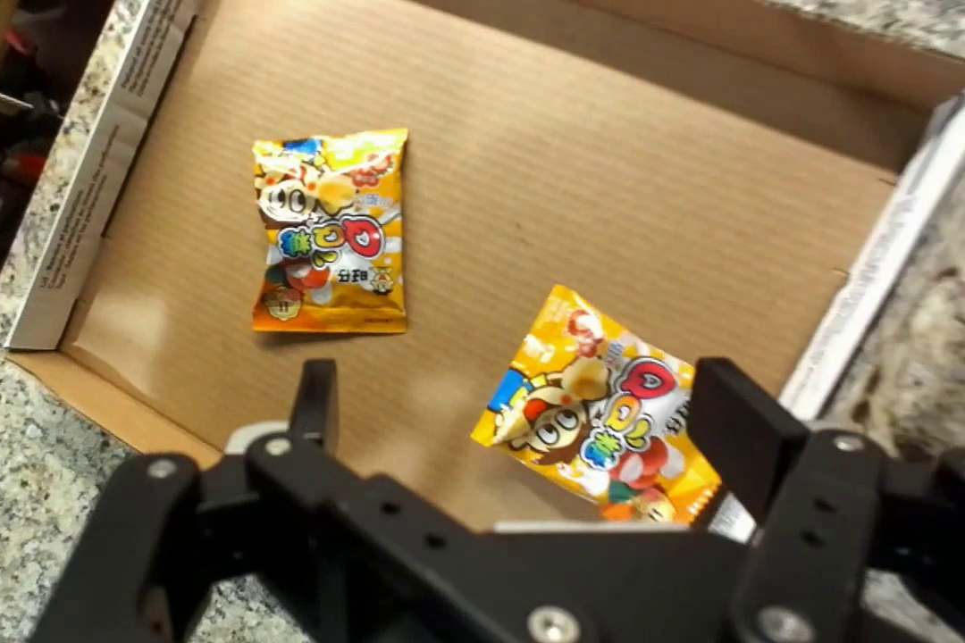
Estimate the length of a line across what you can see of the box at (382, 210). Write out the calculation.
Physical size: about 39.5 cm
Opposite edges: (140, 155), (826, 313)
Size in pixels = sqrt((826 - 140)^2 + (313 - 155)^2) = 704 px
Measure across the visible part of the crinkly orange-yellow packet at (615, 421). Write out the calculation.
Physical size: about 8.0 cm
Opposite edges: (573, 492), (658, 349)
Size in pixels = sqrt((658 - 573)^2 + (492 - 349)^2) = 166 px
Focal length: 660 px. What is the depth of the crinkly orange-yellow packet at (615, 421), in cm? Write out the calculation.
Depth = focal length * physical size / size in pixels = 660 * 8.0 / 166 = 31.8 cm
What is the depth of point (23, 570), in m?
0.44
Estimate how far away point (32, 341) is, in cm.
41.5
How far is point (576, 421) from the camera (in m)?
0.32
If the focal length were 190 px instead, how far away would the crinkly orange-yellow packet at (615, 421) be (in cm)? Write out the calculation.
Depth = focal length * physical size / size in pixels = 190 * 8.0 / 166 = 9.2 cm
